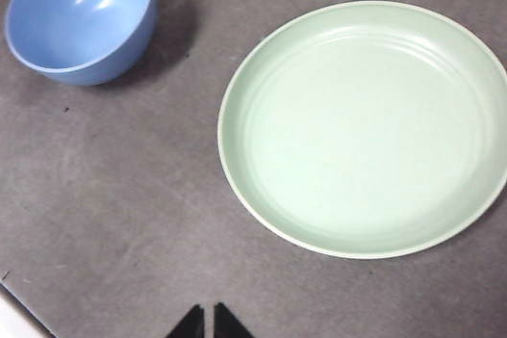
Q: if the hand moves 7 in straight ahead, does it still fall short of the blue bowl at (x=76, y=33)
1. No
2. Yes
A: 2
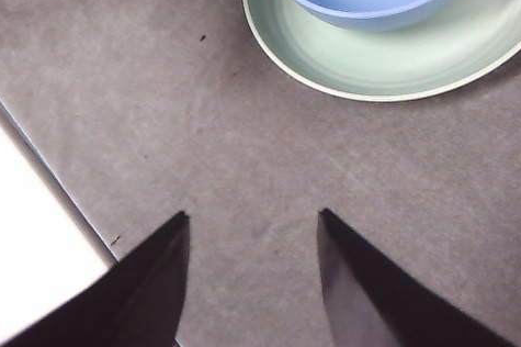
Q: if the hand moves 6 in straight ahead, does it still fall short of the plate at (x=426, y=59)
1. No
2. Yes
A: 2
